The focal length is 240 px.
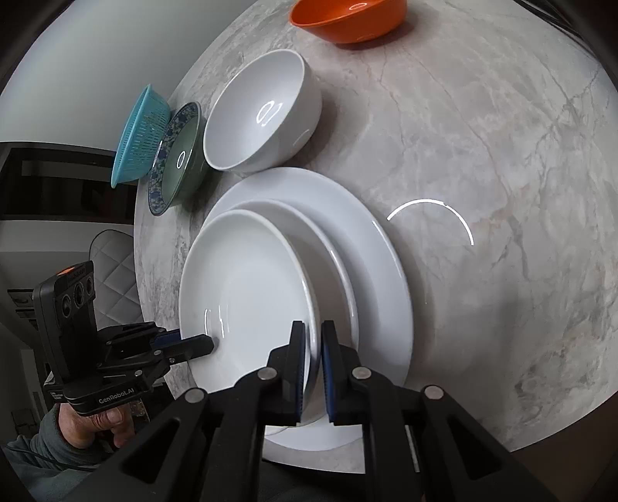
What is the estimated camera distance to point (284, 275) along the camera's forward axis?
148 mm

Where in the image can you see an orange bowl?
[348,19]

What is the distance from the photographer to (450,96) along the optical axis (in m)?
0.107

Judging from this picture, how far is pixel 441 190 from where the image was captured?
0.119 metres

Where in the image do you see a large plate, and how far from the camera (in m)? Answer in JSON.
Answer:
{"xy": [382, 277], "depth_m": 0.115}

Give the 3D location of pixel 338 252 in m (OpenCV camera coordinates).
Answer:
(0.016, -0.006, 0.129)

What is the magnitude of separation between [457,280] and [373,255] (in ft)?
0.174

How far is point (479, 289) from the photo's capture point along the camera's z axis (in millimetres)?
108

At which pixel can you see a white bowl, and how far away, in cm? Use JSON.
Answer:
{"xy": [263, 111], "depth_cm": 18.1}

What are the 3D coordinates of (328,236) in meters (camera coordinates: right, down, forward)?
(0.011, -0.015, 0.133)

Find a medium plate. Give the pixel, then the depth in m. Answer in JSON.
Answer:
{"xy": [336, 277], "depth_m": 0.127}

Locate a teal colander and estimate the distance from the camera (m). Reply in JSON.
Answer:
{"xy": [141, 131], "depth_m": 0.310}

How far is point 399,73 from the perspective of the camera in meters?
0.125

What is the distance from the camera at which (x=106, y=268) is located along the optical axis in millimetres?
554

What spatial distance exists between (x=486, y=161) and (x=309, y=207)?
114mm

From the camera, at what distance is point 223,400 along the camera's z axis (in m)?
0.067

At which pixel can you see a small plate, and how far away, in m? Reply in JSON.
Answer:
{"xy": [251, 289], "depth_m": 0.168}

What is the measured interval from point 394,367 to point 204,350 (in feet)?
0.525

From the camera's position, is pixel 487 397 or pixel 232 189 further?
pixel 232 189

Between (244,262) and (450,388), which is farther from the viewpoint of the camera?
(244,262)

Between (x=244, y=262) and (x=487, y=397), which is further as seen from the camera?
(x=244, y=262)

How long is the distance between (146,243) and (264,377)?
0.459m

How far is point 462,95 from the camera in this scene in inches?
4.01
